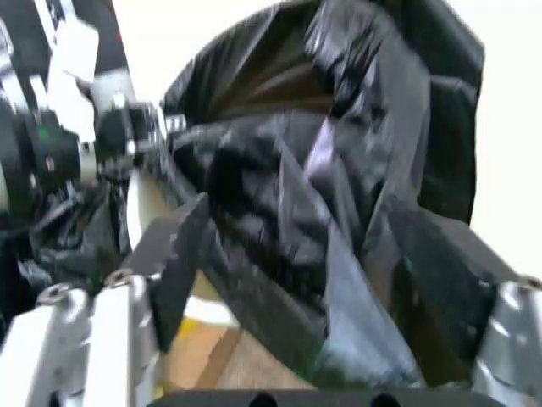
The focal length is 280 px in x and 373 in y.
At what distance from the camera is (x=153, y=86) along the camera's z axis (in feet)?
2.220

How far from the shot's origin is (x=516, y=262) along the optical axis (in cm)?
44.5
